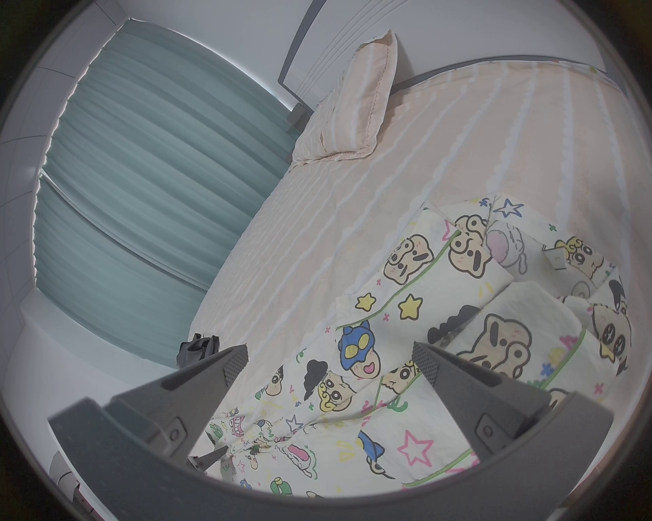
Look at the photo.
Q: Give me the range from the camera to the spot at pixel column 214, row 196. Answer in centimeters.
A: Approximately 122.3 centimeters.
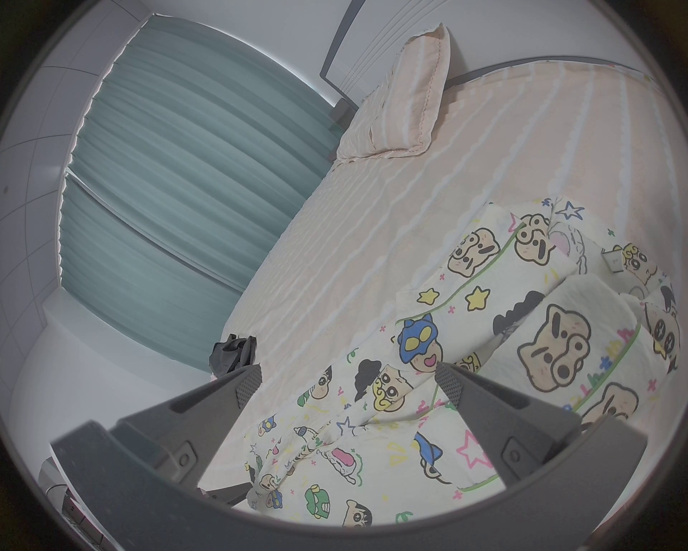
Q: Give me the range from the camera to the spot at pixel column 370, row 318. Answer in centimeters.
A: Approximately 23.8 centimeters.
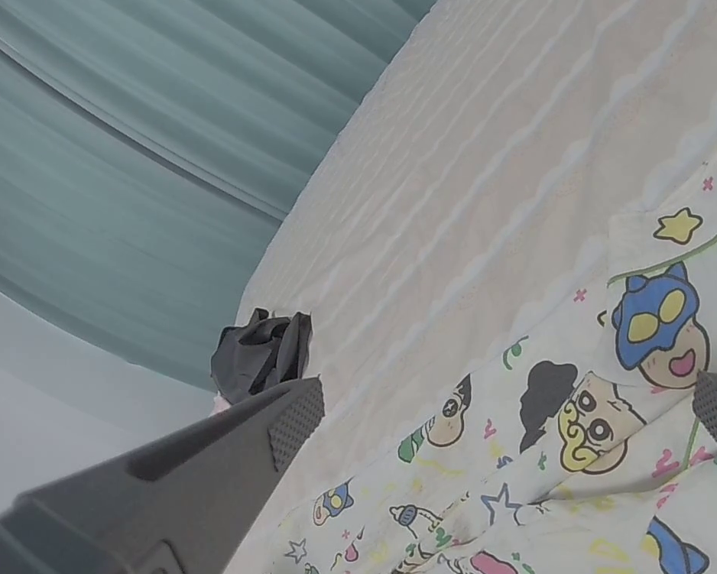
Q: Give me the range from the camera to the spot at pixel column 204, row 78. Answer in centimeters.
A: Approximately 144.0 centimeters.
